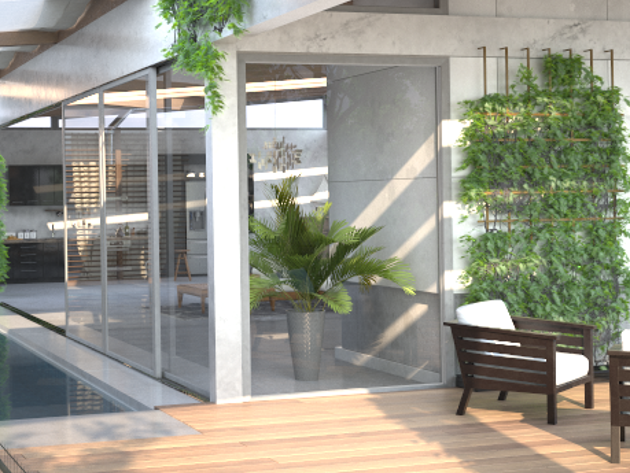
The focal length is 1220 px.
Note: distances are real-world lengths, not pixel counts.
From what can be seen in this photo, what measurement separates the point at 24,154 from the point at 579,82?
15537mm

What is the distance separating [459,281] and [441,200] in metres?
0.67

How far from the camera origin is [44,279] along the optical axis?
23.2 meters

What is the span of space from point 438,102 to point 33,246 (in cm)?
1465

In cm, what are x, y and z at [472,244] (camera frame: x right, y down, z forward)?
(124, 6, 991)

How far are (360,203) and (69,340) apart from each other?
5171 mm

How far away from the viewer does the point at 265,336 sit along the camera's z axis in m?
9.34

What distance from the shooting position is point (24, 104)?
52.4 ft

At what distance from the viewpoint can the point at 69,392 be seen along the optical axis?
33.5 feet

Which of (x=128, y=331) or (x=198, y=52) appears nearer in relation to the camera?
(x=198, y=52)

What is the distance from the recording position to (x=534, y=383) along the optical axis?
8459 mm

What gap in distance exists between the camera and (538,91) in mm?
10079

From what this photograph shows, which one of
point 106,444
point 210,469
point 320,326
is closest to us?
point 210,469

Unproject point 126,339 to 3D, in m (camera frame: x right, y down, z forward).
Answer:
(-1.78, 0.98, 11.48)

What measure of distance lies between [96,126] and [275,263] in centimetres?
382

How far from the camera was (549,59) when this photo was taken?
33.0 feet

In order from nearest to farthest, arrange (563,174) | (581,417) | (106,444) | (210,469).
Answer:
1. (210,469)
2. (106,444)
3. (581,417)
4. (563,174)

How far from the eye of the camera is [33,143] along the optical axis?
23.6 metres

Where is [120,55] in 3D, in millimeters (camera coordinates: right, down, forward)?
(-1845, -1721, 11396)

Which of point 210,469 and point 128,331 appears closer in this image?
point 210,469

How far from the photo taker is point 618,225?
34.1 ft

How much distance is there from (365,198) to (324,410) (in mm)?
1775

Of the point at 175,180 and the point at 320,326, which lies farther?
the point at 175,180
